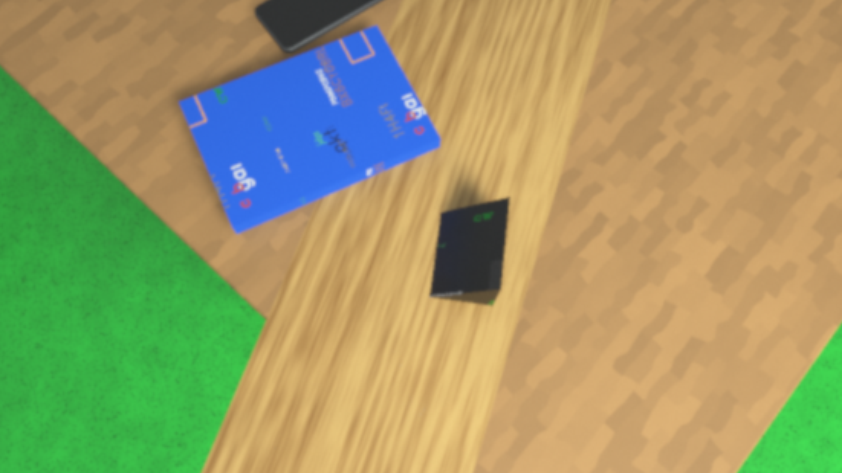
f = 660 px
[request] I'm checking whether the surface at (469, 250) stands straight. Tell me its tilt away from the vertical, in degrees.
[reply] Around 47°.
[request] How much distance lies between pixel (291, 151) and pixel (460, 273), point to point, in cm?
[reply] Around 20.1 cm.
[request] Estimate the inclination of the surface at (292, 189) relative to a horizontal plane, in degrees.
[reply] Around 1°.
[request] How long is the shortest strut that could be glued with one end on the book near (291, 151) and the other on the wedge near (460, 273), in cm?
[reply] Around 6.3 cm.
